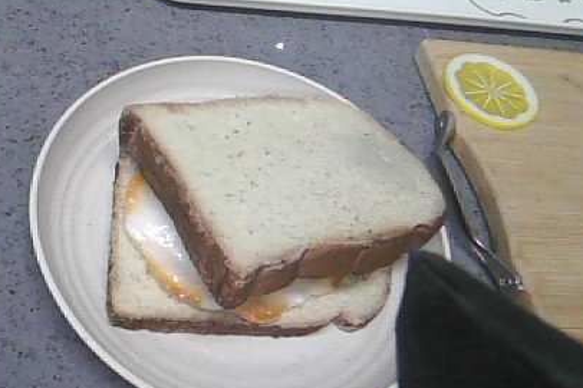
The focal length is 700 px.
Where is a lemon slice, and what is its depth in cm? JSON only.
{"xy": [484, 85], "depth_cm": 42.8}
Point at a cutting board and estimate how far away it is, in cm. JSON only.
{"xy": [560, 183], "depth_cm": 39.5}
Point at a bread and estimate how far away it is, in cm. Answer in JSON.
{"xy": [280, 190], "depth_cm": 30.5}
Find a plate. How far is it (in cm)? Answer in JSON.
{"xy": [315, 380], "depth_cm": 30.2}
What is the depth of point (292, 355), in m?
0.309
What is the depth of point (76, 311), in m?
0.288
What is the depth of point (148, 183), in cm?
31.3
